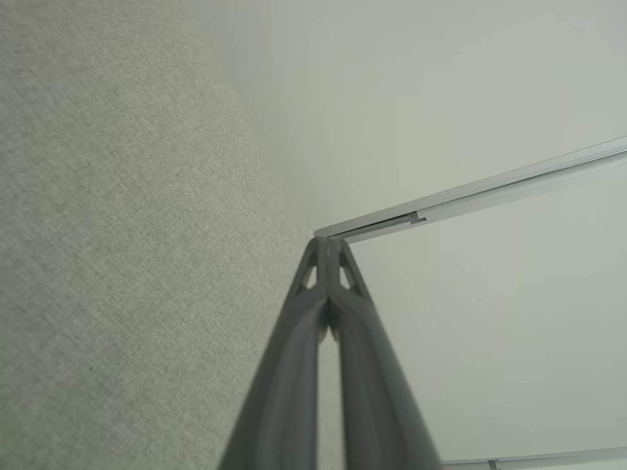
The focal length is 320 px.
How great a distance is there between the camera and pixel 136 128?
0.688 feet

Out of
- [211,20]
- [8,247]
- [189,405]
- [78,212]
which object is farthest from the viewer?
[211,20]

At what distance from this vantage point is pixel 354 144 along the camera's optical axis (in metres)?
0.676

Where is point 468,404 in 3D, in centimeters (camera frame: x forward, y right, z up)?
(105.9, 52.7, -57.7)

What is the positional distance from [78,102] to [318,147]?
0.550 metres

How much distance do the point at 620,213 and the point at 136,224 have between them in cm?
89.2

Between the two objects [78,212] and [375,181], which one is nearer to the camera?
[78,212]

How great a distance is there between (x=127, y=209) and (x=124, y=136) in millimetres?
49

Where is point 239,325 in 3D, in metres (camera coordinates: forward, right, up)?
(0.242, -0.054, -0.067)

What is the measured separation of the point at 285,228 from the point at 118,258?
209 millimetres

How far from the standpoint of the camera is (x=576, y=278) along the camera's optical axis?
737 millimetres

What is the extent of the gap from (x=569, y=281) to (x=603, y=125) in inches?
15.20

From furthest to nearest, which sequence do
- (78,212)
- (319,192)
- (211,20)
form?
(319,192), (211,20), (78,212)

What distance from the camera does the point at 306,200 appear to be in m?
0.770

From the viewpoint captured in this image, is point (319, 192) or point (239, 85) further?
point (319, 192)

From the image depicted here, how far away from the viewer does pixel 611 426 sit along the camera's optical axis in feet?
3.244

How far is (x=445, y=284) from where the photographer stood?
820 millimetres

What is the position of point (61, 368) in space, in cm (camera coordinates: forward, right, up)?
(13.9, -10.5, -5.6)

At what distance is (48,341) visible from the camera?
0.450ft

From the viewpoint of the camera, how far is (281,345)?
0.222ft

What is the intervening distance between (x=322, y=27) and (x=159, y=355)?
608 mm

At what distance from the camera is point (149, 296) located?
184 mm

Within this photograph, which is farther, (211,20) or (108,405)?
(211,20)
